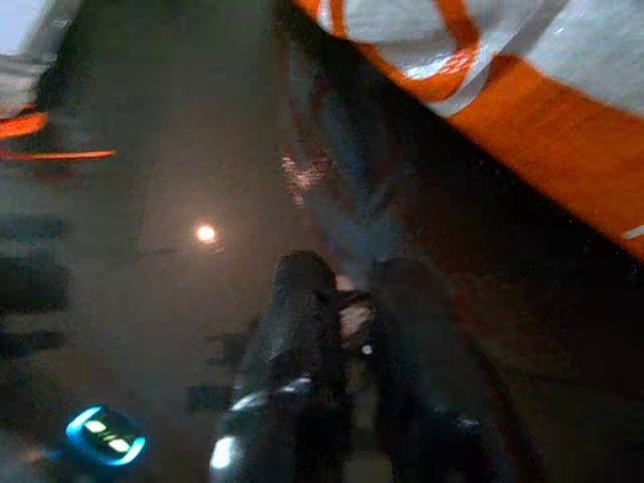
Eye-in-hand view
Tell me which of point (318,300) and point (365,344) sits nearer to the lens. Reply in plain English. Point (318,300) is nearer.
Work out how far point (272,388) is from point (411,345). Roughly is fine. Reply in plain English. It's about 1 in.
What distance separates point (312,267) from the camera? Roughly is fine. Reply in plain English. The depth is 3 in.
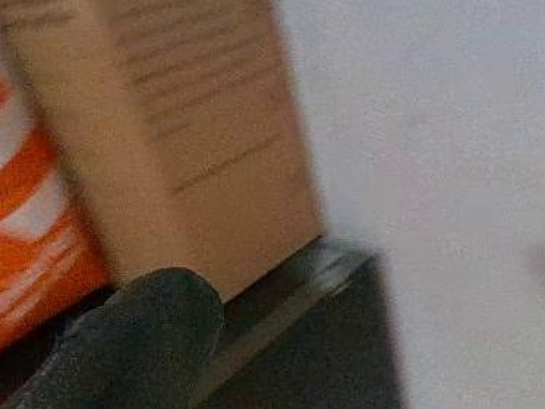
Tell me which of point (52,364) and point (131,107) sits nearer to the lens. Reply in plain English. Point (52,364) is nearer.
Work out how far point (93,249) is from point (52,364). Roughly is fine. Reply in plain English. It's about 20 in.
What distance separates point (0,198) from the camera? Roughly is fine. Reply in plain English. The depth is 20 in.
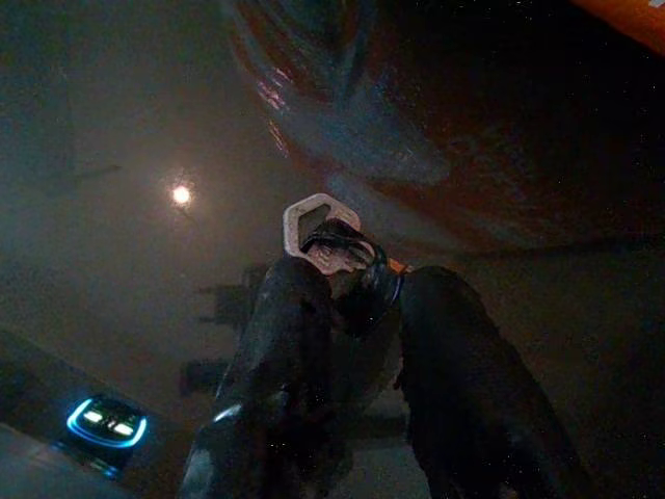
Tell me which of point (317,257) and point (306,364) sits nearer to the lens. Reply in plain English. Point (306,364) is nearer.
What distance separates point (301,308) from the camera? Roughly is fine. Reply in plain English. The depth is 3 in.
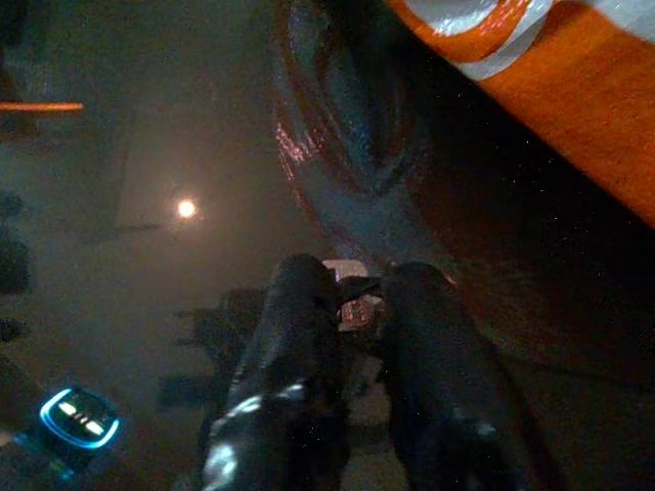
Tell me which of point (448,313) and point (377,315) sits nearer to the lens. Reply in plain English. Point (448,313) is nearer.
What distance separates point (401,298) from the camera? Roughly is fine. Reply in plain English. The depth is 3 in.
